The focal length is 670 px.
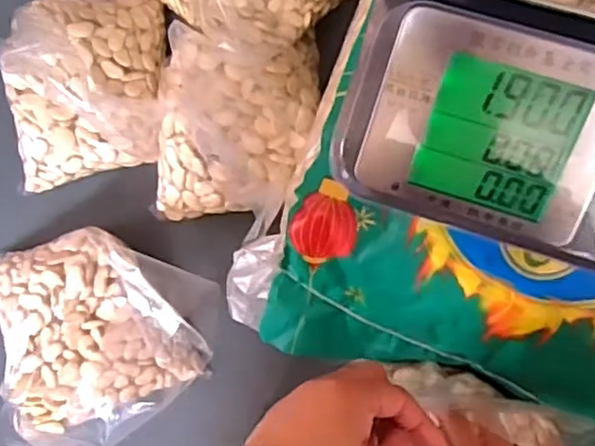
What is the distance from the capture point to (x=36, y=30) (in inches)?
22.79

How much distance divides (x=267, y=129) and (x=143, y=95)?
120mm

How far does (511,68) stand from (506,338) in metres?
0.20

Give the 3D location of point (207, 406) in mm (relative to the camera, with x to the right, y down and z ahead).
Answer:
(-89, 180, 643)

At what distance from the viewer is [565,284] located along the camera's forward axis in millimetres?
466

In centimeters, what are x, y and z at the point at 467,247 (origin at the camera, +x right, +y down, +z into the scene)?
(11.7, 1.7, 47.2)

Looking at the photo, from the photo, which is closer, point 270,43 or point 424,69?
point 424,69

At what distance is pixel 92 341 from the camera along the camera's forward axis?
583 millimetres

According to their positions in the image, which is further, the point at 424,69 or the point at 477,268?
the point at 477,268

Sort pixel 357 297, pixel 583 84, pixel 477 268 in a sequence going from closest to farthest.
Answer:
1. pixel 583 84
2. pixel 477 268
3. pixel 357 297

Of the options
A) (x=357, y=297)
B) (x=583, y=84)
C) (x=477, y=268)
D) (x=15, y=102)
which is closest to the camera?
(x=583, y=84)

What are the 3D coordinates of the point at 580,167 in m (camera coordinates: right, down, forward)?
(0.168, -0.033, 0.411)

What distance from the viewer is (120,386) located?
0.59 meters

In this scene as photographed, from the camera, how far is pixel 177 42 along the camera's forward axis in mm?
572

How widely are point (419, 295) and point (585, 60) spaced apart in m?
0.19

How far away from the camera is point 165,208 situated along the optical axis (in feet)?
2.05

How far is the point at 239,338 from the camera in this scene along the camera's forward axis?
2.028 feet

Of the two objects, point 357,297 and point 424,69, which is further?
point 357,297

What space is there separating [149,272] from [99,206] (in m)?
0.13

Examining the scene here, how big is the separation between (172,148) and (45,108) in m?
0.12

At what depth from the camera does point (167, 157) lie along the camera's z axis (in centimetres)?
58.8

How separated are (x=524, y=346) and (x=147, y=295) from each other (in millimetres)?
297

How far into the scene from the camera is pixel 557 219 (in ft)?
1.38
